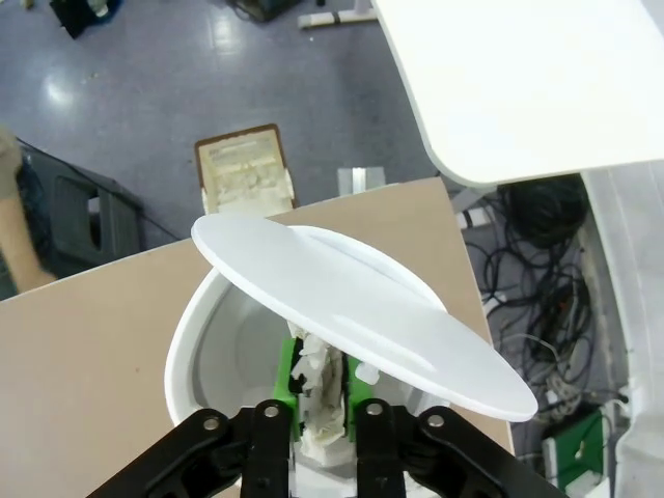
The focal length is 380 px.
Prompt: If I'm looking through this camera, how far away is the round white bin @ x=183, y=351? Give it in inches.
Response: 6.5 in

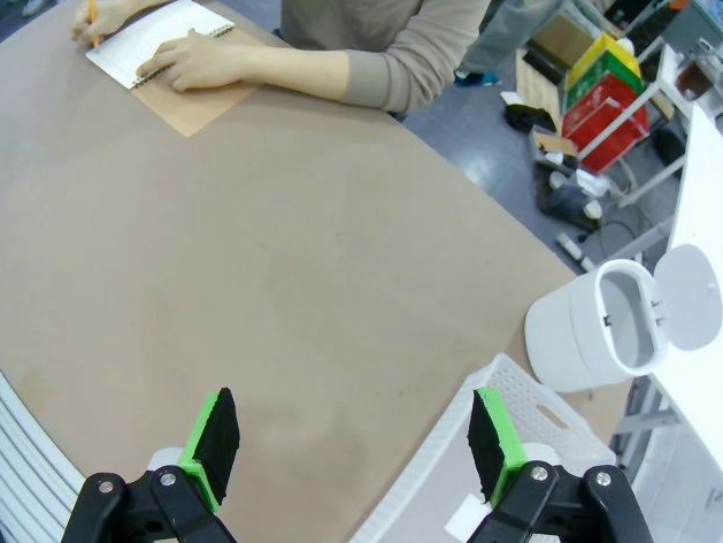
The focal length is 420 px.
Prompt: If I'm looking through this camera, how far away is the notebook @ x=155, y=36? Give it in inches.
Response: 20.9 in

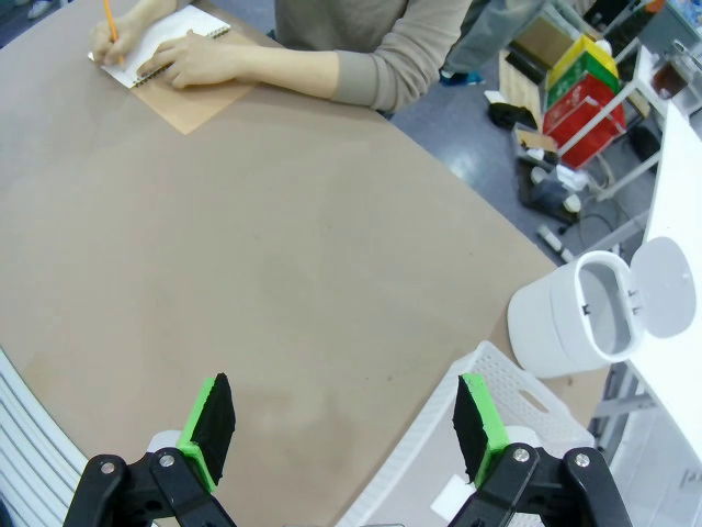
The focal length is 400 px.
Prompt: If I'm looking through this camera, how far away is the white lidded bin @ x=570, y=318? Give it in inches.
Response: 15.2 in

